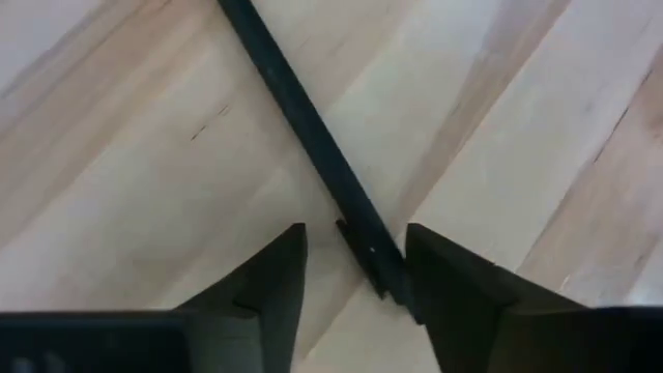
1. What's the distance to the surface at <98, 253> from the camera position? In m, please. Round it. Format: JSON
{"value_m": 0.09}
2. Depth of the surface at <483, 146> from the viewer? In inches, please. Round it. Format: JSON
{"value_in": 5}
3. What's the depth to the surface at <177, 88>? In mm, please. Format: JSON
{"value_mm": 99}
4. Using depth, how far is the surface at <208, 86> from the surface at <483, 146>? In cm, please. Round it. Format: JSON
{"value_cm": 9}
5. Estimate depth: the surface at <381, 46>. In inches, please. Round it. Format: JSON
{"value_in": 4}
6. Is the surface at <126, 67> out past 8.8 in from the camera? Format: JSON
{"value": false}
